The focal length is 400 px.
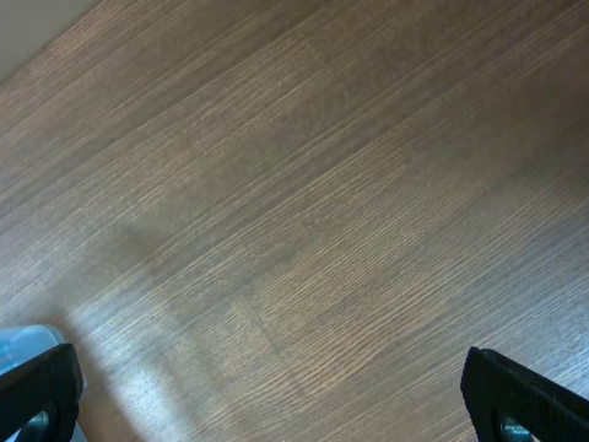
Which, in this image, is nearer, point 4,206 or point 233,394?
point 233,394

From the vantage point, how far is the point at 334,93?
1.070 ft

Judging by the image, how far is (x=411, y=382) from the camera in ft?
1.004

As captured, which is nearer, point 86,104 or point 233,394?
point 233,394

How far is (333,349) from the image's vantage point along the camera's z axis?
31.2 centimetres

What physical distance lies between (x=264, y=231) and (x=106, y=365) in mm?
173

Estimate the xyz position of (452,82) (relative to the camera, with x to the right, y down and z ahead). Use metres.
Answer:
(0.126, -0.110, 0.320)

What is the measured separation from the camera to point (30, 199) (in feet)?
1.113

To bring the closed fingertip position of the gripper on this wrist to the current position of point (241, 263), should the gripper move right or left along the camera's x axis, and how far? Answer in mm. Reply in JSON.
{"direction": "left", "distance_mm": 40}

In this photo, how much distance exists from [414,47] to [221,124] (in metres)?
0.169

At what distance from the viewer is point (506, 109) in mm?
315

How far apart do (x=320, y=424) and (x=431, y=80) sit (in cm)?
28.5

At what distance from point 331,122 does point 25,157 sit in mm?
271

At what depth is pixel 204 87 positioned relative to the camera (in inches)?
13.16

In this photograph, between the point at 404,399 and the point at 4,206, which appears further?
the point at 4,206

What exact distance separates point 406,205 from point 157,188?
8.04 inches

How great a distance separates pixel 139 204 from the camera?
1.088 feet

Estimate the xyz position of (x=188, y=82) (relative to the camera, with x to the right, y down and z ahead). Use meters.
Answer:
(-0.091, -0.118, 0.335)

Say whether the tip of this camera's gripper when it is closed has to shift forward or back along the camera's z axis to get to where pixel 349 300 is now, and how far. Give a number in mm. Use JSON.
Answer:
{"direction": "forward", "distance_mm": 219}

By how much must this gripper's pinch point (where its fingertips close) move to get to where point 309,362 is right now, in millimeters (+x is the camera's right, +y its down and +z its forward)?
(15, 77, 218)

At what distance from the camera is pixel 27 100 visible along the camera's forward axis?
346 millimetres

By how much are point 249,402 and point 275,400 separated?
0.021 m

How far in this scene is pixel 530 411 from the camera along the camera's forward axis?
0.073 m

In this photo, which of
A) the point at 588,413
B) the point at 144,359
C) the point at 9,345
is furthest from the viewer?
the point at 144,359

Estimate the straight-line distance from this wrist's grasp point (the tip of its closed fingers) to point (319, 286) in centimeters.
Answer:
22.3

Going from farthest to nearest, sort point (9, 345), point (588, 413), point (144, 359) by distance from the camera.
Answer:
point (144, 359), point (9, 345), point (588, 413)

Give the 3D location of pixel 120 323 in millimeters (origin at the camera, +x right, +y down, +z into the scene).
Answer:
(-145, 85, 326)
